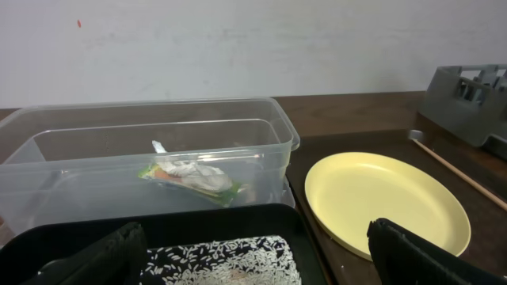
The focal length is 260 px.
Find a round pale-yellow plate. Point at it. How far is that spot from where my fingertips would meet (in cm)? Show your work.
Where the fingertips would meet: at (253, 233), depth ≈ 9.5 cm
Round pale-yellow plate: at (365, 187), depth ≈ 35.2 cm
Ahead = object depth - fingertip depth = 35.2 - 9.5 = 25.7 cm
Right of the fingertips ≈ 15.2 cm
Down from the fingertips ≈ 2.7 cm
Distance = √(ahead² + right² + down²) = √(25.7² + 15.2² + 2.7²) = 30.0 cm
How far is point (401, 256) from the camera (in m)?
0.070
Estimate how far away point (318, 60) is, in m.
0.600
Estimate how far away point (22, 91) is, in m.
0.516
